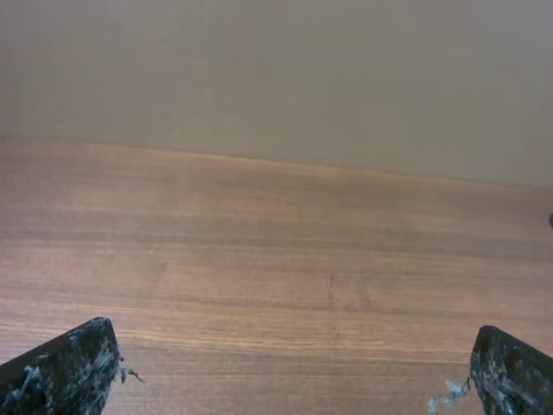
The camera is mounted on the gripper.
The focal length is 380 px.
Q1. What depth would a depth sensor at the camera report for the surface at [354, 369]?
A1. The camera is 28.7 centimeters from the surface at [354, 369].

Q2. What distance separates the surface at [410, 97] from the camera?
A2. Close to 56.9 centimeters.

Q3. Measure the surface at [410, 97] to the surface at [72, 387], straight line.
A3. Just about 58.8 centimeters.

